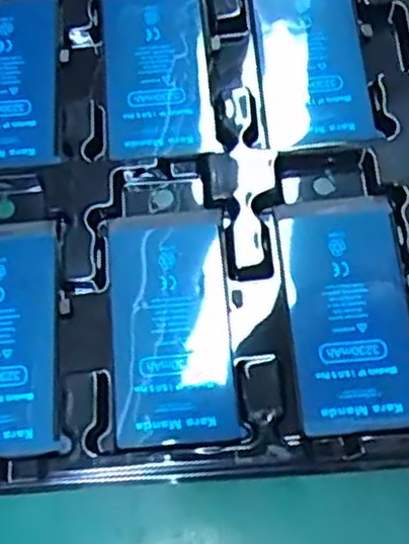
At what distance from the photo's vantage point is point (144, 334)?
269 mm

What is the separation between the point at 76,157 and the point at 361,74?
0.121 metres

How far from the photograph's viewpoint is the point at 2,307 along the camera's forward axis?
27.4 centimetres

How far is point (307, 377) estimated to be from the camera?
26.2 cm

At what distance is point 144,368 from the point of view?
266mm

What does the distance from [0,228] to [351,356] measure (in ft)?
0.459

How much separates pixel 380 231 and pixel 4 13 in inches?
7.20

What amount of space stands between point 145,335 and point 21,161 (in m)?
0.088

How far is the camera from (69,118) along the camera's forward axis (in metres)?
0.291

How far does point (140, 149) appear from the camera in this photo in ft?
0.950

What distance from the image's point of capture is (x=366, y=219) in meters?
0.278

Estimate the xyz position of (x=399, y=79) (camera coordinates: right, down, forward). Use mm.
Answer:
(78, -77, 290)

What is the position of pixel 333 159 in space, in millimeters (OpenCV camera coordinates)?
(50, -44, 284)

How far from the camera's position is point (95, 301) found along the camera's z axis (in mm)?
277

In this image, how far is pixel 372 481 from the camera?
0.843ft

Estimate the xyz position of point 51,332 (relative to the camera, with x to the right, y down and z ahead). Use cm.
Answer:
(-5.6, 2.2, 27.1)
